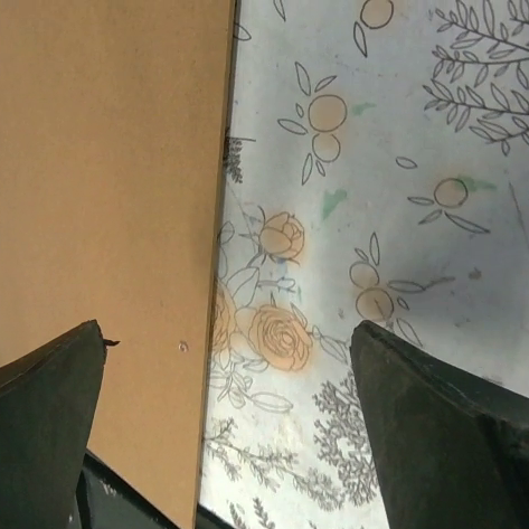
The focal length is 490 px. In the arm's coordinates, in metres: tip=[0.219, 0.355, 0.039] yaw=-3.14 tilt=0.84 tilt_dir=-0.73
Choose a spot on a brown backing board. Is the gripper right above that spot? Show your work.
Brown backing board: pixel (38, 105)
Going straight down, the gripper lands at: (288, 299)
Offset right in the picture ≈ -0.142 m
Offset up in the picture ≈ 0.065 m
Picture right, in the arm's axes = (cos(yaw), sin(yaw)) = (cos(-3.14), sin(-3.14)) = (-1.000, -0.002)
Picture up, in the arm's axes = (-sin(yaw), cos(yaw)) = (0.002, -1.000)
Move = offset right × picture right + offset up × picture up = -0.142 × (-1.000, -0.002) + 0.065 × (0.002, -1.000) = (0.142, -0.065) m
New position = tip + move = (0.219, 0.355) + (0.142, -0.065) = (0.361, 0.290) m
Distance to move = √(0.142² + (-0.065)²) = 0.156 m
Lined up (within 0.02 m)? 0.156 ≥ 0.02, so no
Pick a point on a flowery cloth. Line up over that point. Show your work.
Flowery cloth: pixel (463, 148)
Going straight down, the gripper lands at: (288, 299)
Offset right in the picture ≈ 0.052 m
Offset up in the picture ≈ 0.056 m
Picture right, in the arm's axes = (cos(yaw), sin(yaw)) = (cos(-3.14), sin(-3.14)) = (-1.000, -0.002)
Picture up, in the arm's axes = (-sin(yaw), cos(yaw)) = (0.002, -1.000)
Move = offset right × picture right + offset up × picture up = 0.052 × (-1.000, -0.002) + 0.056 × (0.002, -1.000) = (-0.052, -0.056) m
New position = tip + move = (0.219, 0.355) + (-0.052, -0.056) = (0.167, 0.299) m
Distance to move = √((-0.052)² + (-0.056)²) = 0.076 m
Lined up before the move (within 0.02 m)? 0.076 ≥ 0.02, so no
